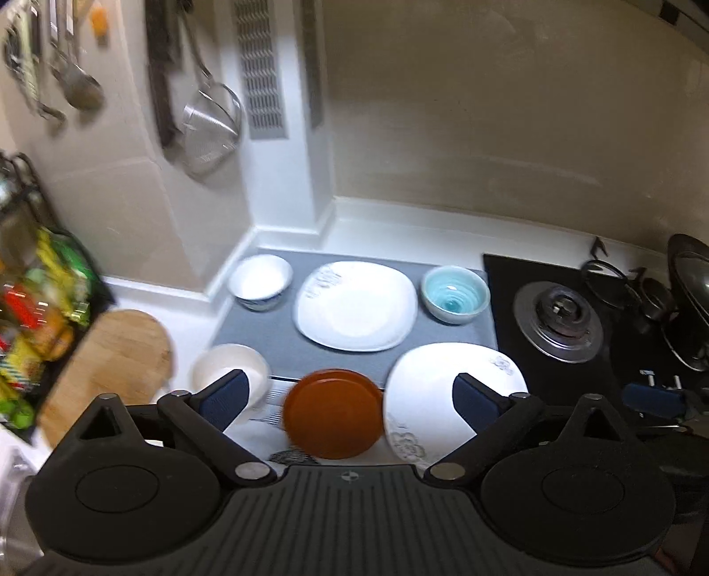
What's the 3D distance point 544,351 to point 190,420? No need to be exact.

About 59 centimetres

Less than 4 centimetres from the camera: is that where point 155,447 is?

No

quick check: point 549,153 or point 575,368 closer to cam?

Point 575,368

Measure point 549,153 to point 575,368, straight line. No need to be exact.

About 45 centimetres

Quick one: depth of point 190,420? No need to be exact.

About 8 centimetres

